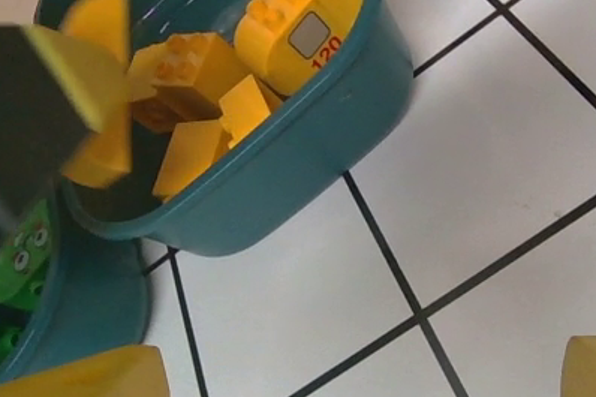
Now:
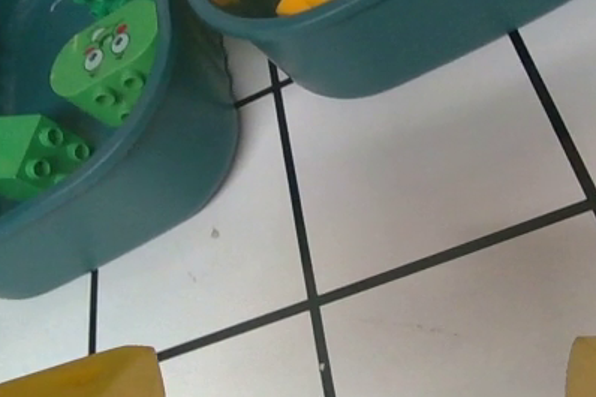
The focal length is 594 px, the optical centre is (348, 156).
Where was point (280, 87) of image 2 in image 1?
[174, 253]
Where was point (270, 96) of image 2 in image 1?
[168, 262]
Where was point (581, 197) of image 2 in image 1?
[410, 313]
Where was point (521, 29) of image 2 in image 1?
[351, 169]
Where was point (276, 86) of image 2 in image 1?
[171, 252]
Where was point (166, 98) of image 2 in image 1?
[59, 300]
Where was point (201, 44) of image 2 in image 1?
[90, 239]
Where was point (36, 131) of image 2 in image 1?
out of view
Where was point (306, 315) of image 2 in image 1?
out of view
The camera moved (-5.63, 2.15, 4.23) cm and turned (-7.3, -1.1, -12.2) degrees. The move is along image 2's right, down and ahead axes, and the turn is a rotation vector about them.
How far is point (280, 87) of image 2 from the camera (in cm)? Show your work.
Same point in image 1: (174, 253)
Lens distortion: small
Corrected for the turn = (174, 253) rotated by (7.3, 1.1, 12.2) degrees = (179, 140)
Shift in x = 179 - 280 = -101 px
Pixels from centre = 179 - 348 = -169 px
Depth = (focal length * move right - pixels from centre * move ahead) / shift = (594 * (-5.63) - (-169) * 4.23) / (-101) = (-3344.22 - (-714.87)) / (-101) = -2629.35 / (-101) = 26.0 cm
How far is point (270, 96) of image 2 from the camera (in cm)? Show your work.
Same point in image 1: (168, 262)
Lens distortion: small
Corrected for the turn = (168, 262) rotated by (7.3, 1.1, 12.2) degrees = (172, 147)
Shift in x = 172 - 270 = -98 px
Pixels from centre = 172 - 348 = -176 px
Depth = (focal length * move right - pixels from centre * move ahead) / shift = (594 * (-5.63) - (-176) * 4.23) / (-98) = (-3344.22 - (-744.48)) / (-98) = -2599.74 / (-98) = 26.5 cm
